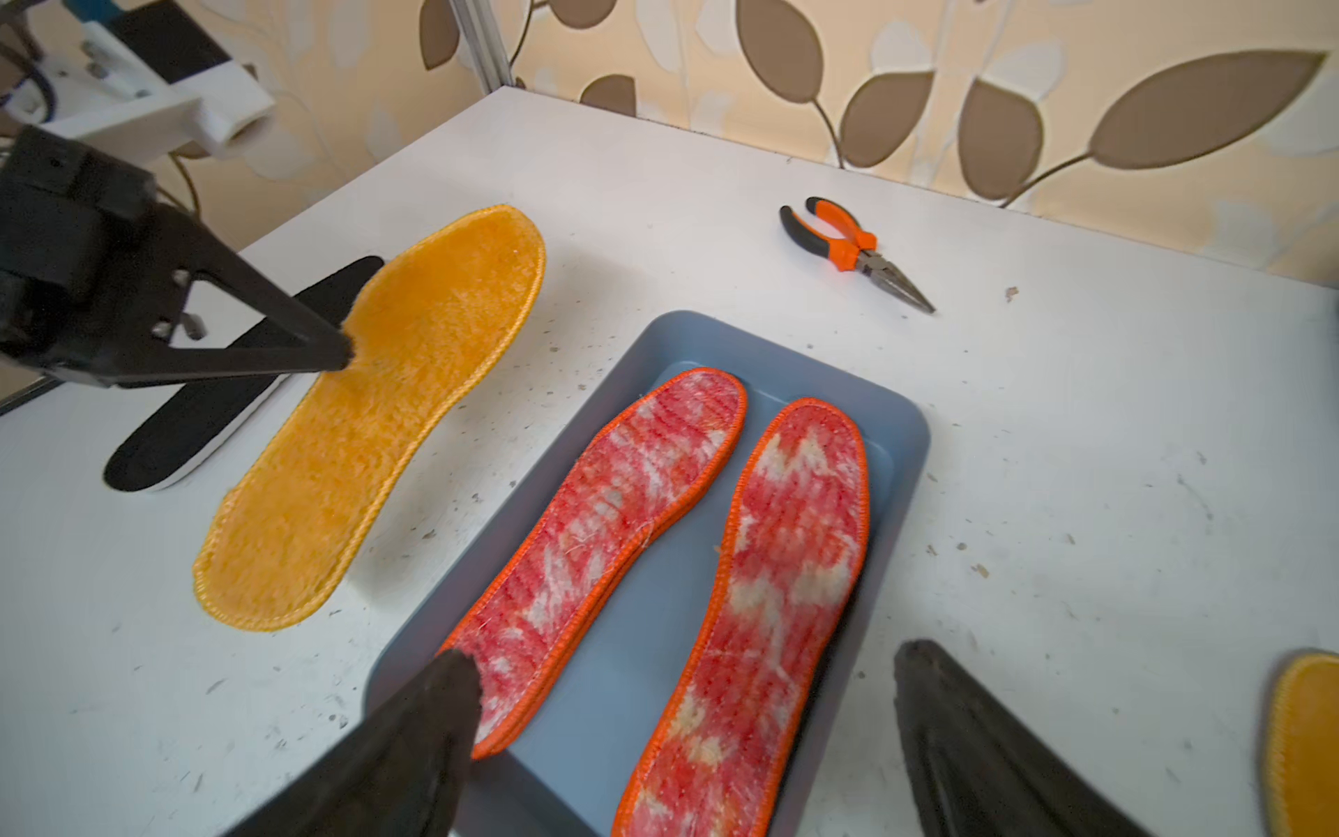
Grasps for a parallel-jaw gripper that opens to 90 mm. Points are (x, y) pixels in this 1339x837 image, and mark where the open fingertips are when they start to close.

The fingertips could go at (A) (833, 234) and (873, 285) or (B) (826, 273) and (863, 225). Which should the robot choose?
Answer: B

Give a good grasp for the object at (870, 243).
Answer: [[827, 280], [866, 220]]

